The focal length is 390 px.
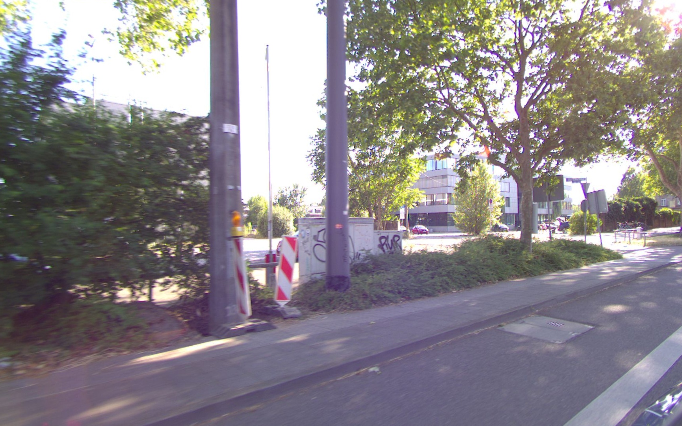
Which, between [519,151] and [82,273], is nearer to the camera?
[82,273]

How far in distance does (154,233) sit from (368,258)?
4.84 m

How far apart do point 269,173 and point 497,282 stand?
19.1 ft

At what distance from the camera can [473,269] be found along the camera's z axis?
904 cm

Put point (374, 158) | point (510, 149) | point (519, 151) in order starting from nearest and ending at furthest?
point (519, 151), point (510, 149), point (374, 158)

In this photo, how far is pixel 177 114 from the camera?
6774 mm

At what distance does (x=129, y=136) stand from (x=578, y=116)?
34.9 ft

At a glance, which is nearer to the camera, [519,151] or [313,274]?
[313,274]

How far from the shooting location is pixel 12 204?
430cm

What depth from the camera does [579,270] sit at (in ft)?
36.0

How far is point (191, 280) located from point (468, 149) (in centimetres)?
1070

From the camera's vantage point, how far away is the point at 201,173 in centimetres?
4657

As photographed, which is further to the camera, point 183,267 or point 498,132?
point 498,132

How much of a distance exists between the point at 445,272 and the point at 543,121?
665cm

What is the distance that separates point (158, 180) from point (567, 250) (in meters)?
12.7

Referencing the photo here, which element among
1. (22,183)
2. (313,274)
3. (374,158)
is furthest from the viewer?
(374,158)

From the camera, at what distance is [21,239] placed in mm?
4066

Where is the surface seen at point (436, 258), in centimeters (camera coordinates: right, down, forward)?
(220, 102, 899)

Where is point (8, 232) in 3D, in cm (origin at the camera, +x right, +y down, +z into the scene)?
(-369, 20, 437)

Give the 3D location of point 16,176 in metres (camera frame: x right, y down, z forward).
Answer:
(-3.67, -0.40, 4.45)

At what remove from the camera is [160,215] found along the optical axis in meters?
5.80

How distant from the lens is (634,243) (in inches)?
933

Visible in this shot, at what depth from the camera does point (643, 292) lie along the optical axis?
7.93 metres
